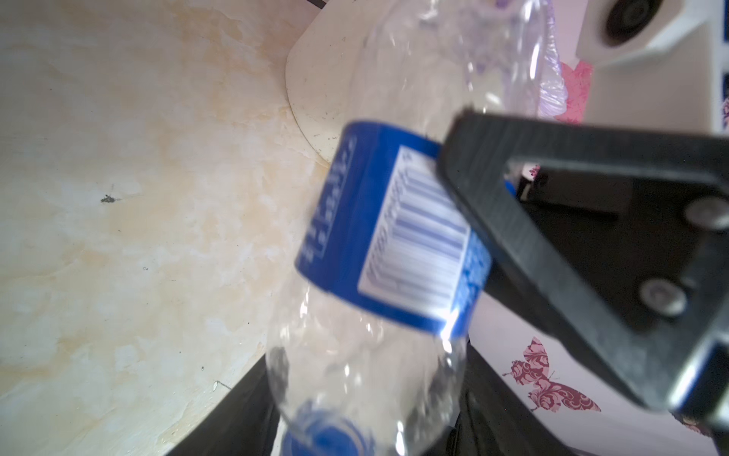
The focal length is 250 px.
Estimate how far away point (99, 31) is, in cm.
21.9
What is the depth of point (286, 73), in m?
0.36
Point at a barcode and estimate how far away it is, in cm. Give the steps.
Position in the image: (421, 227)
Endpoints: (377, 219), (467, 247)
Apparent size = √((467 − 377)² + (247 − 219)²) = 94 px
Physical size ≈ 2.3 cm
Depth = focal length × physical size / apparent size = 250 × 2.3 / 94 = 6.1 cm
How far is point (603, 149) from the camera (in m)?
0.06
